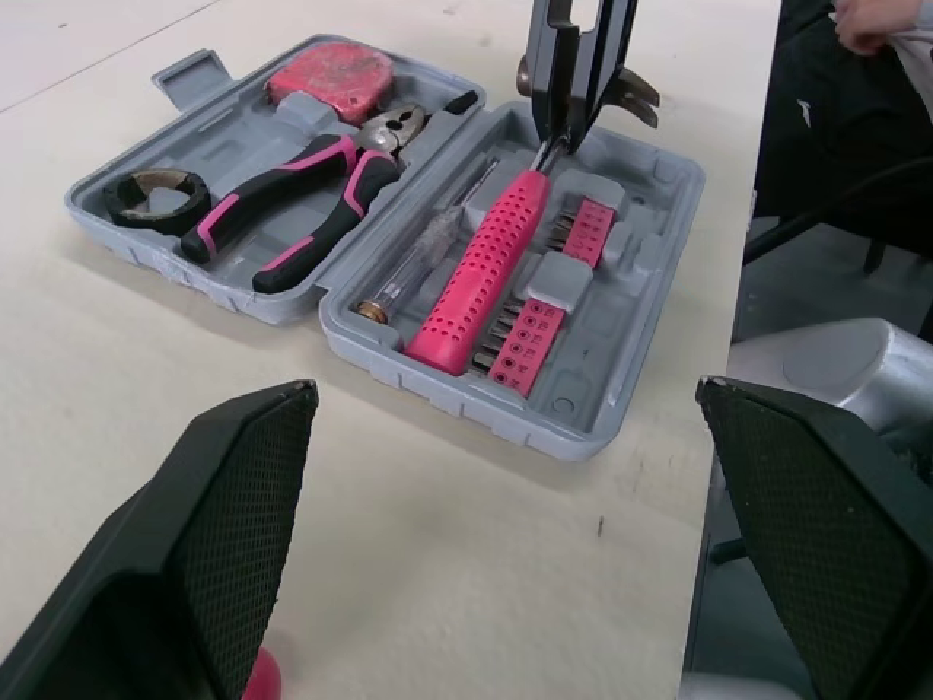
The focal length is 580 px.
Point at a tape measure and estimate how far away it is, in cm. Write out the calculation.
Position in the image: (328, 75)
Edge pixels: (285, 65), (385, 92)
Size in the image = √((385 - 285)² + (92 - 65)²) = 104 px
Physical size ≈ 5.9 cm
Distance = focal length × physical size / size in the image = 580 × 5.9 / 104 = 32.9 cm
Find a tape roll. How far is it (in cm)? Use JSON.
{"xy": [133, 194], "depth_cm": 25.7}
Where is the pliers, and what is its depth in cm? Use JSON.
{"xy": [366, 153], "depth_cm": 28.2}
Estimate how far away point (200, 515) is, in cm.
6.1
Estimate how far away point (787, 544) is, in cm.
7.6
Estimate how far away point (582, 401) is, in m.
0.219
